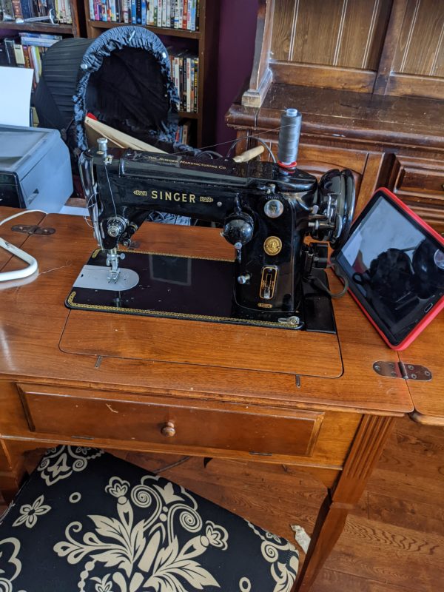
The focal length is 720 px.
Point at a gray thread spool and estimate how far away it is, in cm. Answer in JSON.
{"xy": [289, 137], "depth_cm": 99.6}
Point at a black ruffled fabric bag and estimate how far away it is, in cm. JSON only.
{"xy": [110, 87], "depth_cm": 174.1}
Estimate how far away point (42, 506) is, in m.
1.066
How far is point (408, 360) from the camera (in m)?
1.022
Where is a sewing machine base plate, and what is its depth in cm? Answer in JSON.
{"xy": [188, 292], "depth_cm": 110.9}
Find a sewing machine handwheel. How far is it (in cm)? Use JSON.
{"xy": [340, 209], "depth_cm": 100.6}
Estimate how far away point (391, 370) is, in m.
1.003
